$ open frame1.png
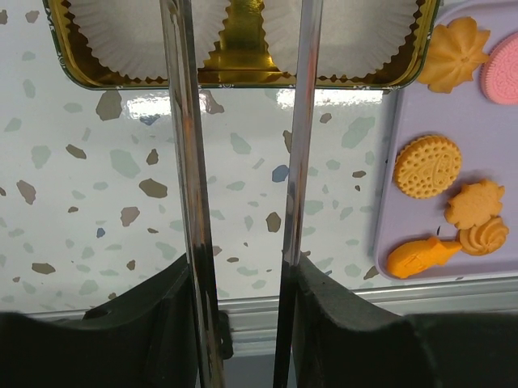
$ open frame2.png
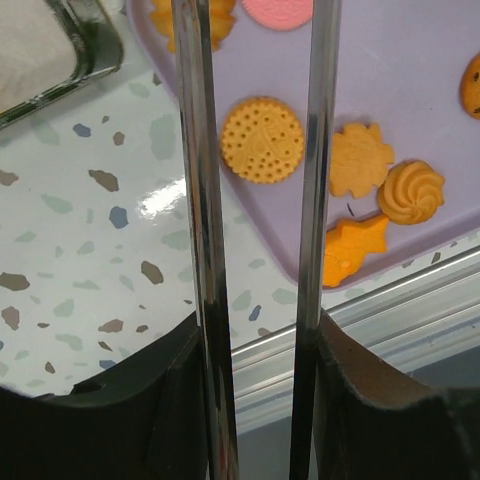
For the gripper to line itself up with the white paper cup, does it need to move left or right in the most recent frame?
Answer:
left
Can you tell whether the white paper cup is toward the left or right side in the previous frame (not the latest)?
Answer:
right
